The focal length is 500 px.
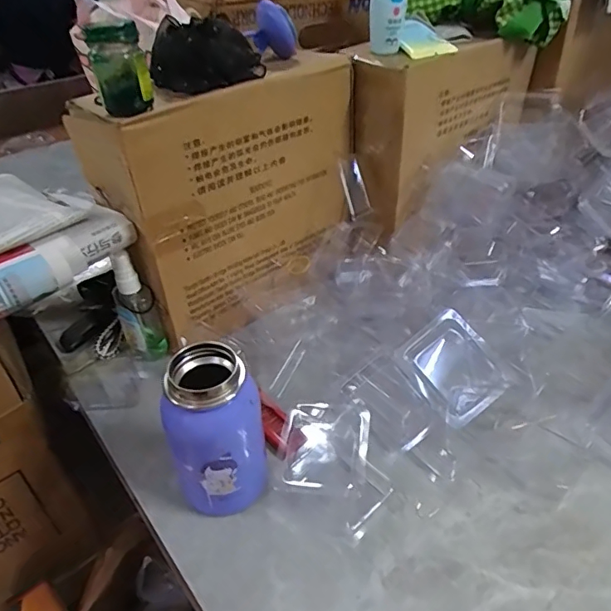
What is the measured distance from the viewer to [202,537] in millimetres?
405

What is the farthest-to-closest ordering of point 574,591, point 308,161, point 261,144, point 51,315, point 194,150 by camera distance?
point 51,315, point 308,161, point 261,144, point 194,150, point 574,591

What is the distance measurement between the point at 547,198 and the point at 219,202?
0.402 metres

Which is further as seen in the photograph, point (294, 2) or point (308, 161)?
point (294, 2)

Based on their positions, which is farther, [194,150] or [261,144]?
[261,144]

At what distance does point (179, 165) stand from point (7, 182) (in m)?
0.267

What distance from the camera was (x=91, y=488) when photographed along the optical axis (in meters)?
0.658

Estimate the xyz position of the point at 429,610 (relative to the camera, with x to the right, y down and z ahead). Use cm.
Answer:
(8.9, 22.0, 36.0)

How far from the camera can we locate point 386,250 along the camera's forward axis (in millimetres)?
631

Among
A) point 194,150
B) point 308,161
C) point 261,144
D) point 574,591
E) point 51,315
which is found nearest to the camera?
point 574,591

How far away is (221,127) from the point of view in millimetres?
480

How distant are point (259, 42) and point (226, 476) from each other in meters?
0.451

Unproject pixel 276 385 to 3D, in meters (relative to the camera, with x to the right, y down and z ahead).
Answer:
(-0.030, 0.082, 0.513)

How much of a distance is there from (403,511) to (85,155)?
43.4 cm

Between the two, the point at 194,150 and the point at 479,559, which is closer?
the point at 479,559

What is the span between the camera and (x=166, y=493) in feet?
1.453

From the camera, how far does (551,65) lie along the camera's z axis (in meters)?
0.679

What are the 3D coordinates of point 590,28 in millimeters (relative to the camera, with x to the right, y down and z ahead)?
(377, -366, 662)

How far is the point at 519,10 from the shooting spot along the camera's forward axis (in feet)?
1.958

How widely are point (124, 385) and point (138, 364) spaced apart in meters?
0.028

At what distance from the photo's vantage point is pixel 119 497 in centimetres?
69.0

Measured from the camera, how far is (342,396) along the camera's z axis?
481 mm

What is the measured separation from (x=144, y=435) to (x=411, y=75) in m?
0.466
